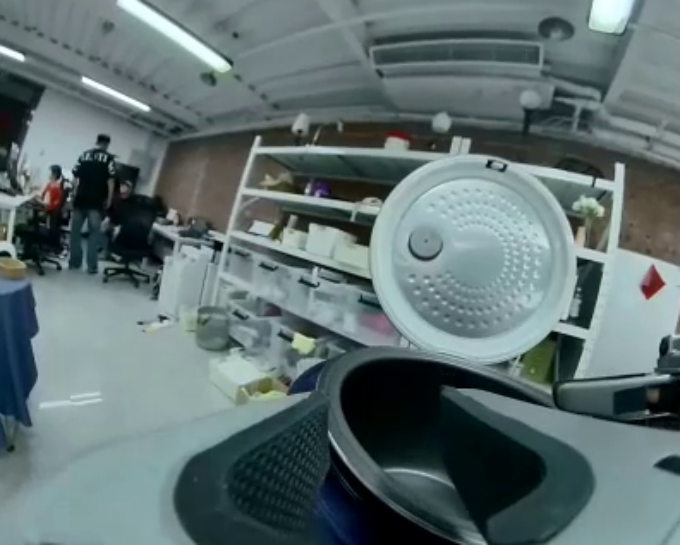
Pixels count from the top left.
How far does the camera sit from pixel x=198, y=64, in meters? 2.45 m.
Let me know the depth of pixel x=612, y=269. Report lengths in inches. 35 in.
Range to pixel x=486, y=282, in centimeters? 28 cm.
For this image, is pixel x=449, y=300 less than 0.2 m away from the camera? No.
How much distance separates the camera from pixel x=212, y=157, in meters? 3.85 m.
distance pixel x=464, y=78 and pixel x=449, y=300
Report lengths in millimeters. 1916 mm.
